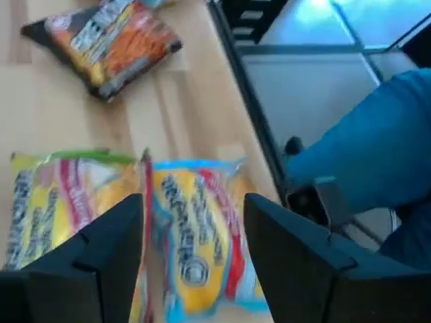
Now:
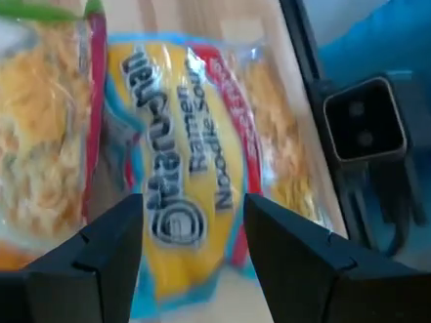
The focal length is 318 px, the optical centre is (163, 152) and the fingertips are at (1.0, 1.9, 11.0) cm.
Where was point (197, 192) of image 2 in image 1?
[204, 253]
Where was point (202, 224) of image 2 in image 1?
[207, 271]
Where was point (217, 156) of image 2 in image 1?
[214, 234]
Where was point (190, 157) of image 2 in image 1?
[200, 238]
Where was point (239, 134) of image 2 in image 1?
[227, 221]
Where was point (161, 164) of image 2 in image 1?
[185, 241]
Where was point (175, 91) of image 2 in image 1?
[190, 198]
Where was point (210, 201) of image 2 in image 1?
[211, 258]
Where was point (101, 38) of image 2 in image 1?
[150, 171]
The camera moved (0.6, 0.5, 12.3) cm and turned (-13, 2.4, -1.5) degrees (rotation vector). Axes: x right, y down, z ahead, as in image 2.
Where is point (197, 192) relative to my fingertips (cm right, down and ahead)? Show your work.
Match in image 1: (204, 253)
Lens distortion: small, but the shift is too small to rely on once the turn is undone
Depth by eye ≈ 12.8 cm
Right of the camera = (x - centre x) · depth / focal length = (197 - 163) · 12.8 / 318 = 1.4 cm
Down from the camera = (y - centre y) · depth / focal length = (192 - 152) · 12.8 / 318 = 1.6 cm
Offset = (right, down, depth) - fingertips = (1.4, 1.6, 12.8) - (1.0, 1.9, 11.0) = (0.4, -0.3, 1.8) cm
Between the fingers? no
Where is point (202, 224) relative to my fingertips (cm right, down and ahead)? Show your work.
Match in image 1: (207, 271)
Lens distortion: small
Without the rotation = (207, 271) rotated by (13, -2.4, 1.5) degrees = (189, 194)
Shift in y = 194 - 224 = -30 px
Pixels from centre = 194 - 152 = 42 px
Depth = (focal length · move down - pixels from centre · move ahead) / shift = (318 · 0.5 - 42 · 12.3) / (-30) = (159 - 516.6) / (-30) = -357.6 / (-30) = 11.9 cm
Right of the camera = (x - centre x) · depth / focal length = (202 - 163) · 11.9 / 318 = 1.5 cm
Down from the camera = (y - centre y) · depth / focal length = (224 - 152) · 11.9 / 318 = 2.7 cm
Offset = (right, down, depth) - fingertips = (1.5, 2.7, 11.9) - (1.0, 1.9, 11.0) = (0.5, 0.8, 0.9) cm
Between the fingers? maybe
